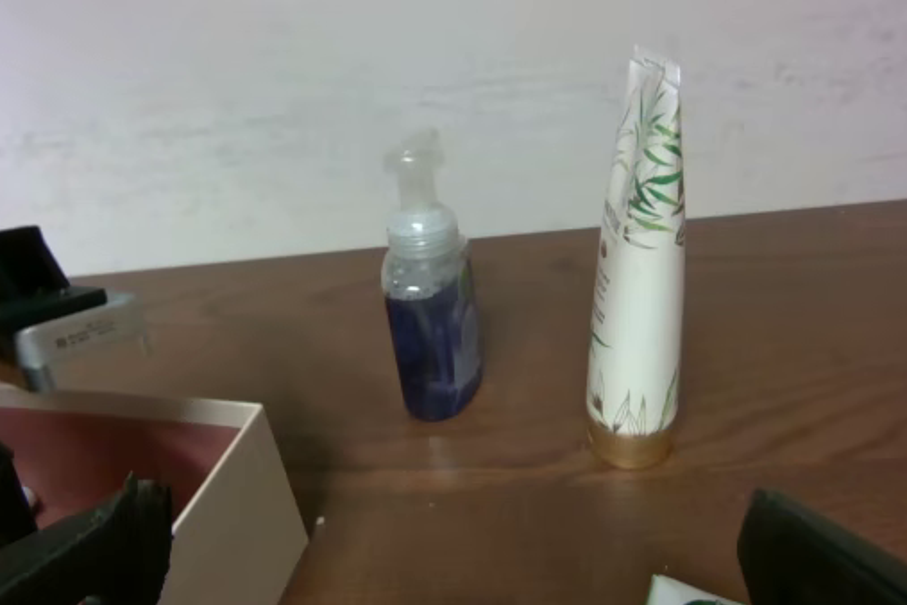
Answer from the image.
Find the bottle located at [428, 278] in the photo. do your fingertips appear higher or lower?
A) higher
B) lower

B)

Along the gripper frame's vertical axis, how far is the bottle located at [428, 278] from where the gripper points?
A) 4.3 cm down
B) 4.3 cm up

A)

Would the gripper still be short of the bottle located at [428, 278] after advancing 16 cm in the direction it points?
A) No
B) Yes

B)

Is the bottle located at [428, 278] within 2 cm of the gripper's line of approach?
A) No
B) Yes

A)

